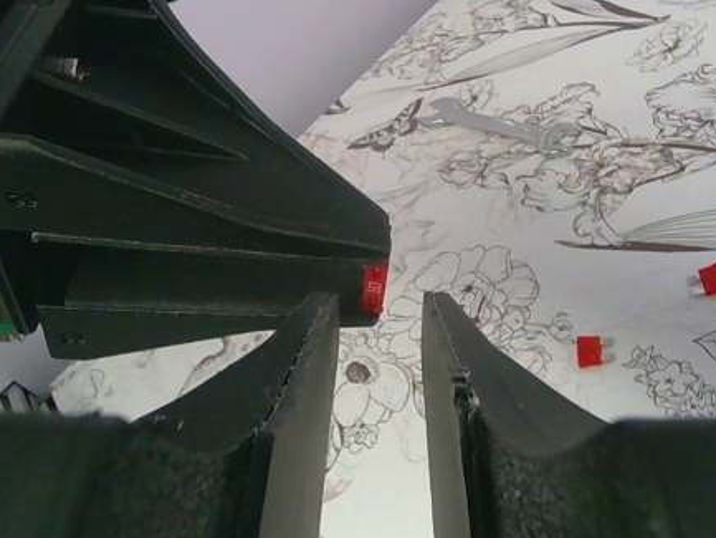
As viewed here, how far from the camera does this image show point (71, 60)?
0.144m

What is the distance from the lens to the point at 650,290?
36.0 centimetres

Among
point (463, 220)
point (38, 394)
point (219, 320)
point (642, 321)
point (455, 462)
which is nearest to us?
point (455, 462)

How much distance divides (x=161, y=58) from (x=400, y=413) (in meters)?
0.287

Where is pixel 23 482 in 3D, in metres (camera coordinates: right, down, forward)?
(-0.016, 0.010, 0.033)

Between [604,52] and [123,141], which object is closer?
[123,141]

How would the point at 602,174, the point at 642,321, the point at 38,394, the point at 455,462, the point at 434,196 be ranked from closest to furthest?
the point at 455,462 < the point at 642,321 < the point at 602,174 < the point at 434,196 < the point at 38,394

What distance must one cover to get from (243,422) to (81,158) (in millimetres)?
69

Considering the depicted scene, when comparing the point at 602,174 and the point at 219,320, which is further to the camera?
the point at 602,174

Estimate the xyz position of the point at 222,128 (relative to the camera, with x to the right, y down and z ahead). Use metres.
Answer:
(-0.031, -0.033, 0.151)

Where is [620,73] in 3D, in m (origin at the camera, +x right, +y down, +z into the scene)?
(0.211, -0.156, 0.501)

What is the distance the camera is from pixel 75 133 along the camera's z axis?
13.9 cm

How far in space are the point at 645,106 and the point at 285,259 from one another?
41.3 cm

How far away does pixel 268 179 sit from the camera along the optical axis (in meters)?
0.142

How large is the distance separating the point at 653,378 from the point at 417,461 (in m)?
0.136

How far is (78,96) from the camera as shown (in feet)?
0.435

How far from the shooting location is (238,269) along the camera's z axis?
0.145 meters

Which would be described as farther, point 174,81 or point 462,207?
point 462,207

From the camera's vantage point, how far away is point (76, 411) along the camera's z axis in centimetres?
60.7

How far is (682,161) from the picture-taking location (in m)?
0.409

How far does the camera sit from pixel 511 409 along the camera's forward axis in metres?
0.083

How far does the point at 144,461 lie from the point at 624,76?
1.761 feet

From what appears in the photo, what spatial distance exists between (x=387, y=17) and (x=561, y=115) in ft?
1.230
